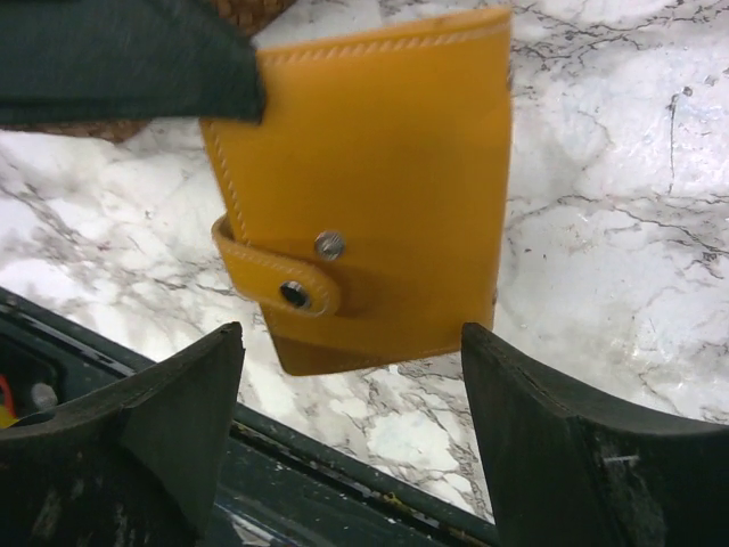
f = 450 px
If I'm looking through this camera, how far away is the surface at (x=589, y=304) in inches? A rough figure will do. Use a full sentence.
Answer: Seen from the camera, the surface at (x=589, y=304) lies at a depth of 9 inches.
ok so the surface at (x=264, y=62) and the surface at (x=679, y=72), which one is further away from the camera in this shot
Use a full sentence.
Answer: Looking at the surface at (x=264, y=62) and the surface at (x=679, y=72), the one further back is the surface at (x=679, y=72).
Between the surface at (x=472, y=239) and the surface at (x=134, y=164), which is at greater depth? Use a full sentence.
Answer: Of the surface at (x=472, y=239) and the surface at (x=134, y=164), the one farther from the camera is the surface at (x=134, y=164).
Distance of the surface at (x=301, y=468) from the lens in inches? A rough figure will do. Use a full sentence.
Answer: The distance from the camera to the surface at (x=301, y=468) is 13 inches.
